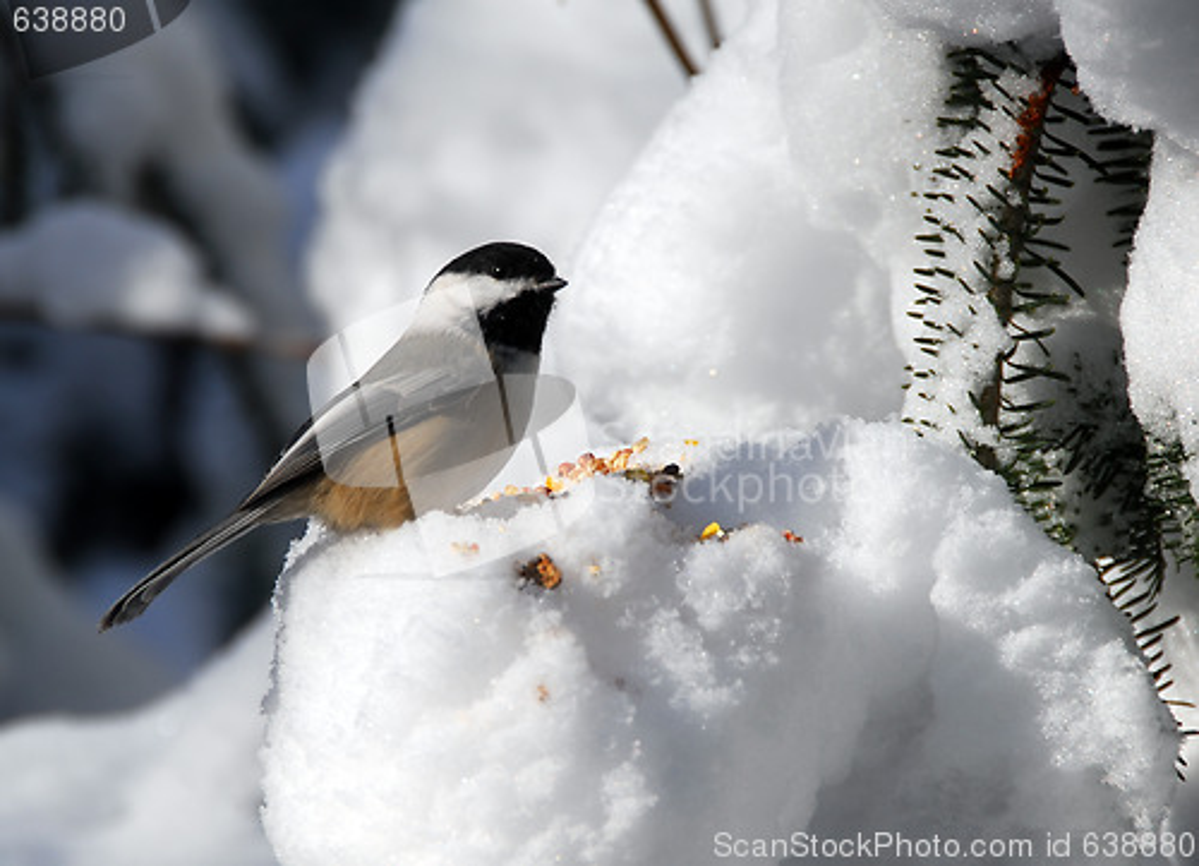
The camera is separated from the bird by 44.7 cm.
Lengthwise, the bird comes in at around 12.8 cm.
